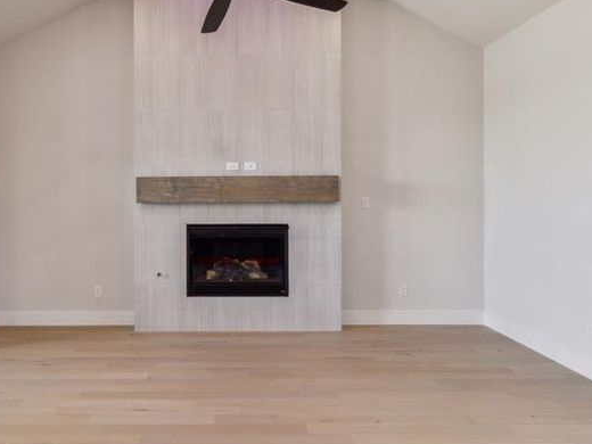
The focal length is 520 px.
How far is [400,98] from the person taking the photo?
525cm

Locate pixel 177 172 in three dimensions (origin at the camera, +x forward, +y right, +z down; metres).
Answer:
(4.74, -1.12, -0.47)

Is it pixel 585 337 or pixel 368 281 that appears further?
pixel 368 281

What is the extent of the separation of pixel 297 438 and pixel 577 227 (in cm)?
261

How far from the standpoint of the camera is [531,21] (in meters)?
4.43

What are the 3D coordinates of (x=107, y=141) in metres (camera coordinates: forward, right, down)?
(4.97, -1.89, -0.81)

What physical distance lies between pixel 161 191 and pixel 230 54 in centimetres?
145

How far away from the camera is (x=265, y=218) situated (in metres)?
4.86

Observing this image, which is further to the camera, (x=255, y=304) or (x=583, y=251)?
(x=255, y=304)

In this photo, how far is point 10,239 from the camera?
16.0 feet

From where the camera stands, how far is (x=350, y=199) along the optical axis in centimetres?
521

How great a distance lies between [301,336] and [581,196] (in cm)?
247

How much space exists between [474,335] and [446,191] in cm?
139

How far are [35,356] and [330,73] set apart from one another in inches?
140

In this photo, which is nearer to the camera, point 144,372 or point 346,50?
point 144,372

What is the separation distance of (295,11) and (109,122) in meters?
2.10

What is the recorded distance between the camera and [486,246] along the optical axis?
5.30m

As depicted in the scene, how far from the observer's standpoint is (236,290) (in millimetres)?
4833

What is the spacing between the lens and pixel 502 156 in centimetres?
497

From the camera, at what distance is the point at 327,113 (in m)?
4.86

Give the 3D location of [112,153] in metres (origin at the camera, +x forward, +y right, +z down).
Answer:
(4.98, -1.84, -0.69)
